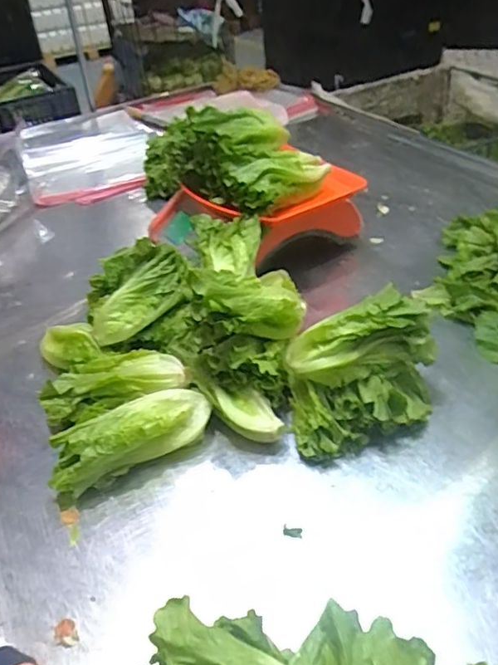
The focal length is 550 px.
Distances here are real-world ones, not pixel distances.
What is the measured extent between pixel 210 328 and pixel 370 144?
0.973m

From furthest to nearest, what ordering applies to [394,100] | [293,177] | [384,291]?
[394,100] → [293,177] → [384,291]

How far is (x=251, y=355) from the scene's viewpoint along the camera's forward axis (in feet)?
2.039

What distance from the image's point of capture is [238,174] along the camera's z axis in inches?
30.84

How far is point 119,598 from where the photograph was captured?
0.495 metres

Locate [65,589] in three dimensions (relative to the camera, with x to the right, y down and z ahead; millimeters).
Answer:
(-167, 234, 500)

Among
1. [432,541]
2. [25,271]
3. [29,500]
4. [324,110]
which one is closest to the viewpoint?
[432,541]

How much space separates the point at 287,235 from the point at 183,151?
20.4 centimetres

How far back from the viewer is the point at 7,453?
2.079ft

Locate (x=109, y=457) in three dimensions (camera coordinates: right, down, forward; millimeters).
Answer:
(-143, 128, 567)

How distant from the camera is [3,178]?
107.3 cm

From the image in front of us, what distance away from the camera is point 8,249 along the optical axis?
1106 millimetres

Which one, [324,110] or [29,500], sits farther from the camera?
[324,110]

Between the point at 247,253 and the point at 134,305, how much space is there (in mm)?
164

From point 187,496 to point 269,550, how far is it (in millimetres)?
104

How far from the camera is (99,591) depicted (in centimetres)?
49.8

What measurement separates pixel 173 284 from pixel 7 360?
272 millimetres

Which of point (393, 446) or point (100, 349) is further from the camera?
point (100, 349)

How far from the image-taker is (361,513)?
21.72 inches

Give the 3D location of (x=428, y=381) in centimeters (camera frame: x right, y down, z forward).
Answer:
(22.6, 6.2, 69.6)

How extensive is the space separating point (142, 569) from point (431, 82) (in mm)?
2414

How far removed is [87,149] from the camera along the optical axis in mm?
1305

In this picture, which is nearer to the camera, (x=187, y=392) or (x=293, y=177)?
(x=187, y=392)
